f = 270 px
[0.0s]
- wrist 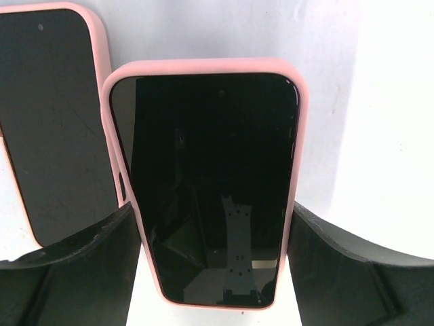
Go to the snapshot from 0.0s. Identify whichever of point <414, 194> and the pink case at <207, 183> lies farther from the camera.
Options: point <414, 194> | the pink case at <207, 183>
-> point <414, 194>
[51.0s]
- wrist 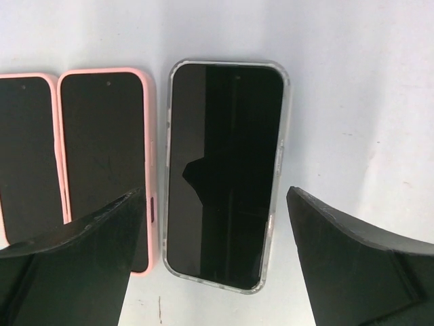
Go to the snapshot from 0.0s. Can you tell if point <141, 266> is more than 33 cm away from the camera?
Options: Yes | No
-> No
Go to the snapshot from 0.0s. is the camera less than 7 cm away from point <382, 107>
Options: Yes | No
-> No
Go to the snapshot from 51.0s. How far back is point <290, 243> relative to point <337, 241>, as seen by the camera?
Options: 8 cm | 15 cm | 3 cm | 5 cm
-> 8 cm
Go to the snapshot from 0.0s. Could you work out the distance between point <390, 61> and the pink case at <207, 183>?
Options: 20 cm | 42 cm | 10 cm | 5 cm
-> 10 cm
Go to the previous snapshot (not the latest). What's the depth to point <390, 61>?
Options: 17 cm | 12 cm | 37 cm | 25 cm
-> 12 cm
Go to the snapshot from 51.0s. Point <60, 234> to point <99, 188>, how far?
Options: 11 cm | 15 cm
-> 11 cm
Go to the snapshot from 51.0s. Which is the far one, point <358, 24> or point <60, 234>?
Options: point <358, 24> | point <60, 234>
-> point <358, 24>
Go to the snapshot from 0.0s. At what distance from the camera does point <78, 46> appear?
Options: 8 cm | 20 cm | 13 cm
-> 13 cm
